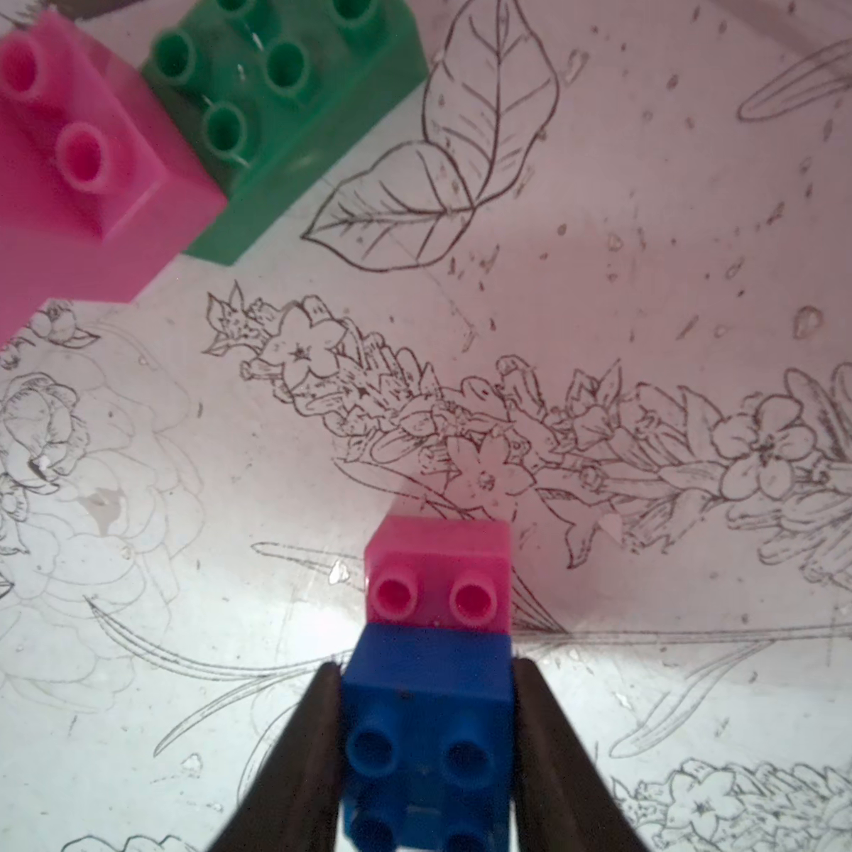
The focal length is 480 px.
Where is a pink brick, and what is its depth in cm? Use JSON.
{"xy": [439, 566], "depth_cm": 10.3}
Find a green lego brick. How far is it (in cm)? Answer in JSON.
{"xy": [274, 78], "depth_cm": 9.0}
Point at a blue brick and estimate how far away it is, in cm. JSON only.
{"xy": [425, 679], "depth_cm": 8.8}
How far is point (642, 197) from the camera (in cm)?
10.4
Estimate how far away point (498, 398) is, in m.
0.114
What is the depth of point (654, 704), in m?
0.118
